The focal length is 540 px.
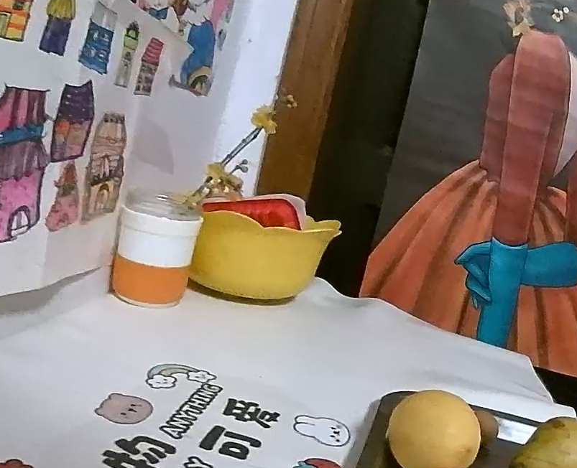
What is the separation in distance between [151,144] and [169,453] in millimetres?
382

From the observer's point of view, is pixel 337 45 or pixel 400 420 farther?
pixel 337 45

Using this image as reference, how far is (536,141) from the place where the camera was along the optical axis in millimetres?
913

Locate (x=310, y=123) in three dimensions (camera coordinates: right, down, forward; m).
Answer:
(0.032, -0.161, 0.760)

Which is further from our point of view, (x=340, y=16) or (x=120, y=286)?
(x=340, y=16)

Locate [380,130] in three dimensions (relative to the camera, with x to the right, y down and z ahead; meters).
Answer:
(0.165, -0.193, 0.954)

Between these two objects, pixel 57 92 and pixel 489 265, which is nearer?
pixel 57 92

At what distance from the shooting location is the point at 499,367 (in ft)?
1.922

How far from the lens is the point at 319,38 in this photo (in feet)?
2.446

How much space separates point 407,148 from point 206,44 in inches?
17.74

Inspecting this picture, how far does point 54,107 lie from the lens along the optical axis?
36.4 cm

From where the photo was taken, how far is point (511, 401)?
447mm

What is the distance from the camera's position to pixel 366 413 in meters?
0.384

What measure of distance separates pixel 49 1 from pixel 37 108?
7.9 cm

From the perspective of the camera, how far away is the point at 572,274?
0.923 metres

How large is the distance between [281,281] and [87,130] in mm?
280

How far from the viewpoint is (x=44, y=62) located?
34.1 cm
